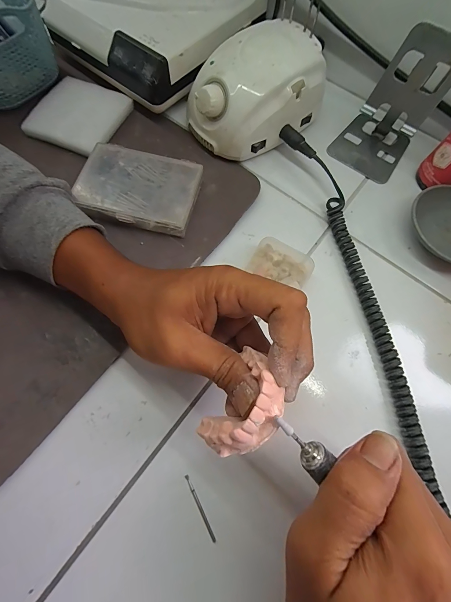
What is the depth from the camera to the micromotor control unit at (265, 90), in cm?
31.4
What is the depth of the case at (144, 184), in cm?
29.6
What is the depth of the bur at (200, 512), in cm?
20.8
